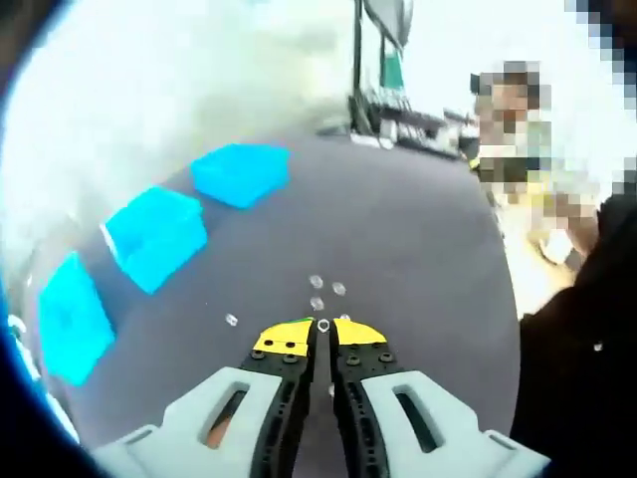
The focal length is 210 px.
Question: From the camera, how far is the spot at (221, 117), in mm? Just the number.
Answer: 500

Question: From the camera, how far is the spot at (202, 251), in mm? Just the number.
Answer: 232

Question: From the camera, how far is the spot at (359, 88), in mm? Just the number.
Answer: 680

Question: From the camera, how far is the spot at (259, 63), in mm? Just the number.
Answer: 512

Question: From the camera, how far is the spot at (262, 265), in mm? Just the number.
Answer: 221

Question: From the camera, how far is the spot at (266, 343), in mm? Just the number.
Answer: 81

